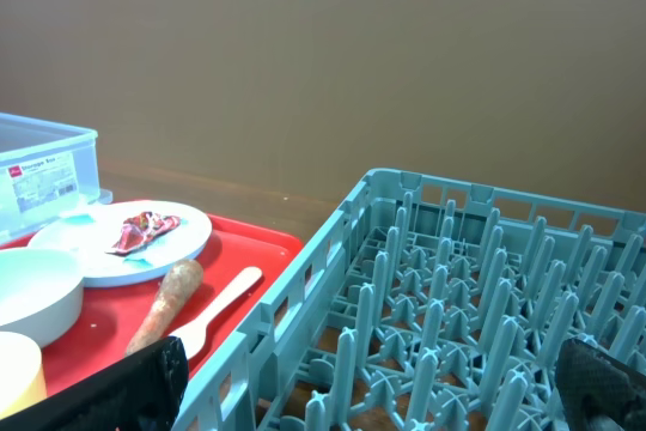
The spoon appears at a camera distance of 335 mm.
The arm's lateral step to align the jaws with the spoon is 159 mm left.
